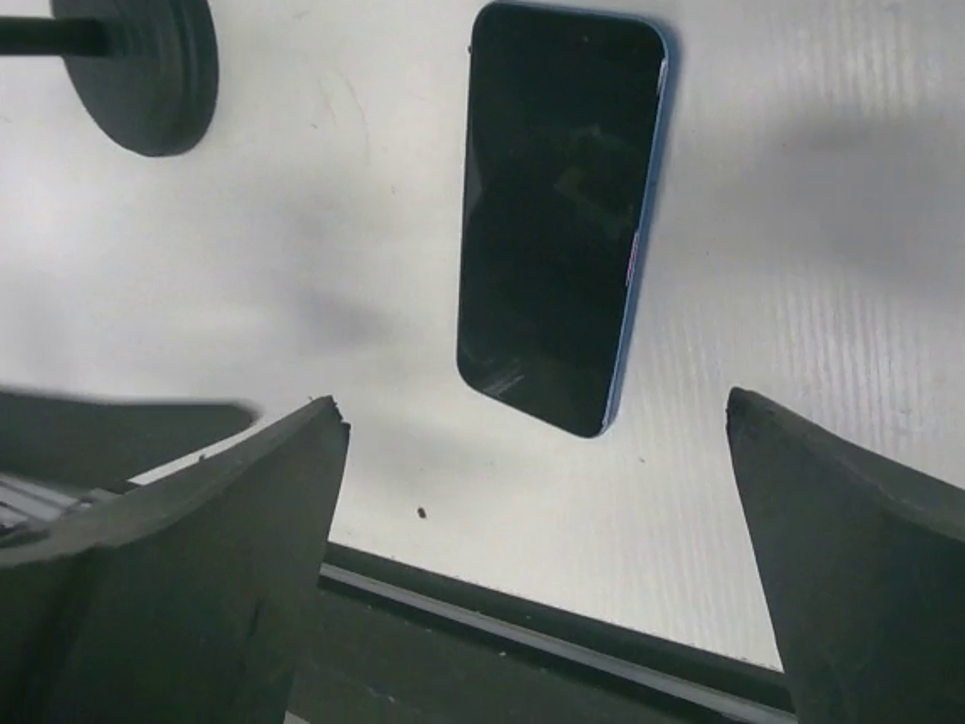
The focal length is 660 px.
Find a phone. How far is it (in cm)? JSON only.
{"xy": [567, 83], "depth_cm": 20.5}
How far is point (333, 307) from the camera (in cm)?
31.3
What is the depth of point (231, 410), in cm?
23.3
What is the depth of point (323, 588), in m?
0.405
